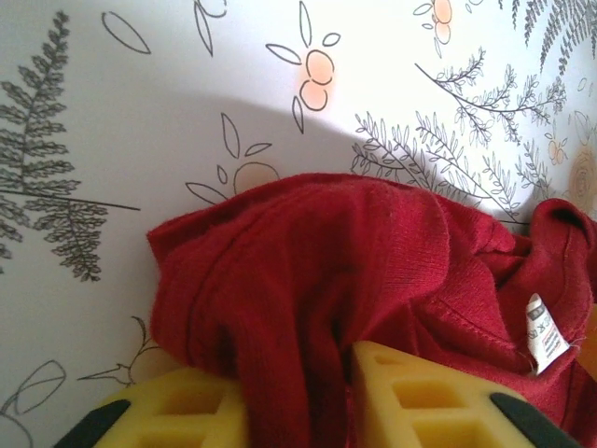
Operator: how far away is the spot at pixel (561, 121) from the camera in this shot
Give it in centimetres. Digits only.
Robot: 18.8
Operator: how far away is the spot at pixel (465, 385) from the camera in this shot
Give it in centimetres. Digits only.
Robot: 6.7
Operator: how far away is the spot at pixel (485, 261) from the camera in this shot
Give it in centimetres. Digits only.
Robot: 13.8
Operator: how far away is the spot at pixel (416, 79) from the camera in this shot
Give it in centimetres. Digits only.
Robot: 12.1
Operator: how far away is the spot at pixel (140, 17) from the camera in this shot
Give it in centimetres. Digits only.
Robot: 7.2
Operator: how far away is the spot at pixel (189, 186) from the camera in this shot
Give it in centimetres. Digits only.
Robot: 8.1
